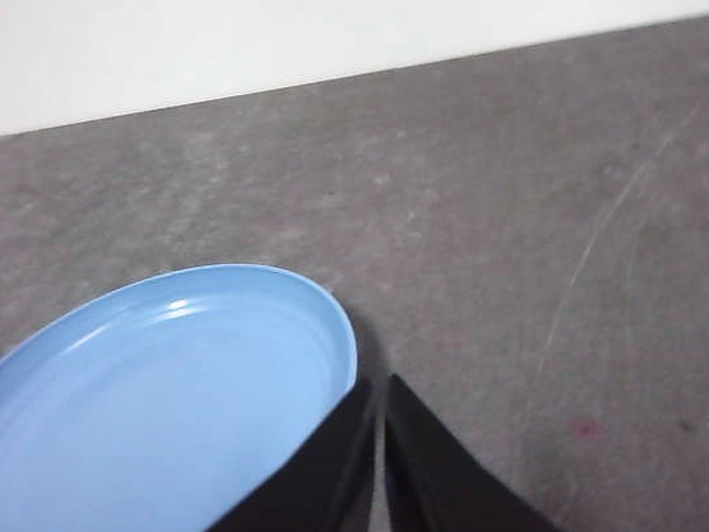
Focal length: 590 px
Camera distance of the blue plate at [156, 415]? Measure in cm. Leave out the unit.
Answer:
29.7
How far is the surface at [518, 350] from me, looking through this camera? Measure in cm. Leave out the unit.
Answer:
28.5
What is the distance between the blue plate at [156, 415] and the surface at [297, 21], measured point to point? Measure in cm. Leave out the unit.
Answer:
50.4
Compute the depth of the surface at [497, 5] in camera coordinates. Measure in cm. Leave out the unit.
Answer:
64.3
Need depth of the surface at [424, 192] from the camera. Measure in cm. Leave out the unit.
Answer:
43.2
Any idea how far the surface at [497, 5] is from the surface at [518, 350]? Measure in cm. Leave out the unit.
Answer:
49.0
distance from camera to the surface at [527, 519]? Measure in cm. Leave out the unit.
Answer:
7.3
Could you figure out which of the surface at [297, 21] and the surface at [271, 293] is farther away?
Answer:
surface at [297, 21]
